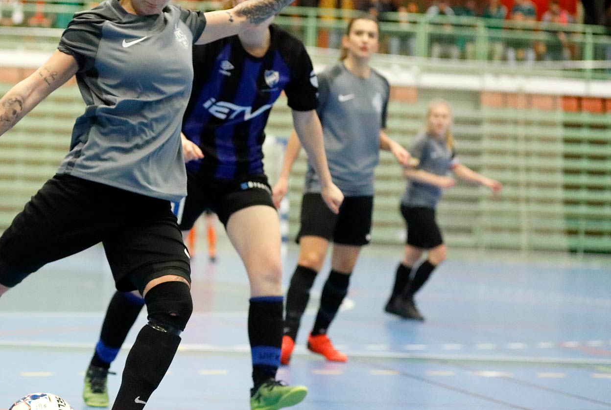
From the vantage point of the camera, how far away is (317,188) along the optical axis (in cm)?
592

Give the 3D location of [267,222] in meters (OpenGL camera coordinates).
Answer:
(-0.17, -0.08, -4.30)

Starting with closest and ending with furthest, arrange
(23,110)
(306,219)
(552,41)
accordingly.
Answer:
(23,110) → (306,219) → (552,41)

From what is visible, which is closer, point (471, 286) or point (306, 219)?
point (306, 219)

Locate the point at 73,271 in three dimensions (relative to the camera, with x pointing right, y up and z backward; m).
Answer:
(-2.79, -0.80, -11.73)

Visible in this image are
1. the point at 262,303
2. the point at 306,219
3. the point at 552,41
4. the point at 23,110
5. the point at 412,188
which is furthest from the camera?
the point at 552,41

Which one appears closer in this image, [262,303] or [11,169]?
[262,303]

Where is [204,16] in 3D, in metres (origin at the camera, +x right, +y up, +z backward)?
(-0.37, 0.68, -3.56)

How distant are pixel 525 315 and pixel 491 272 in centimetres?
572

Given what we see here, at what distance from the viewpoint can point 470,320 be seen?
27.9 feet

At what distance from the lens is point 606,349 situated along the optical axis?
7087 mm

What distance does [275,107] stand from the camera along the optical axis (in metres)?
18.3

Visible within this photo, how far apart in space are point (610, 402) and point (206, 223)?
1121 cm

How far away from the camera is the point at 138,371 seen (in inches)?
128

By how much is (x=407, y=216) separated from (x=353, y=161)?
2897 mm

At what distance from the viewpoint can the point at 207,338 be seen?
6.62m

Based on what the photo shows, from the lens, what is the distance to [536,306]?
997cm

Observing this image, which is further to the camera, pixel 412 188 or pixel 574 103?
pixel 574 103

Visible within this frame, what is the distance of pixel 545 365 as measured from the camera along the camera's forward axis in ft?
20.0

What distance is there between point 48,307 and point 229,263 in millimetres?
5495

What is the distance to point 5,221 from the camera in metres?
17.0

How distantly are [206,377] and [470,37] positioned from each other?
43.7 feet

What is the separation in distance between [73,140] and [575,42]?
1551 cm
